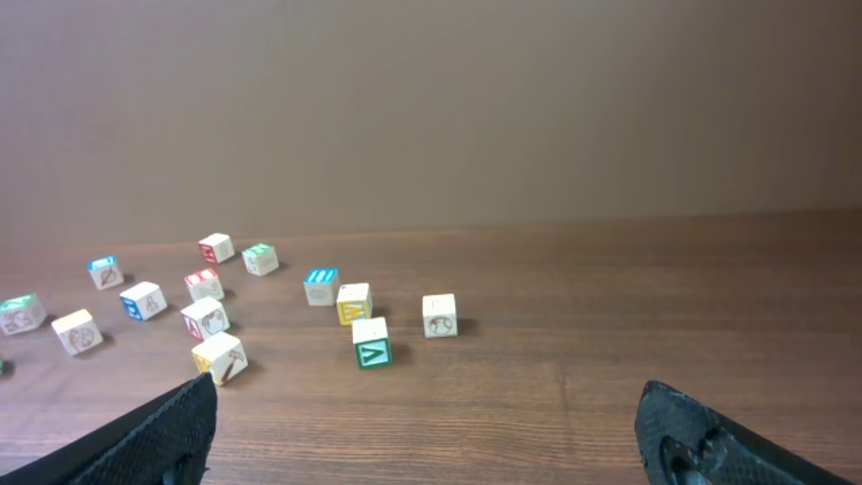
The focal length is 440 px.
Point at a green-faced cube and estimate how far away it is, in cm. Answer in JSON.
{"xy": [372, 349], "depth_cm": 37.2}
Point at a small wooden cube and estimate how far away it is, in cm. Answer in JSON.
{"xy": [220, 354], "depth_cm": 36.7}
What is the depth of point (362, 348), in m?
0.370
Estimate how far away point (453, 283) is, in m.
0.489
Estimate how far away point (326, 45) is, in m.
0.538
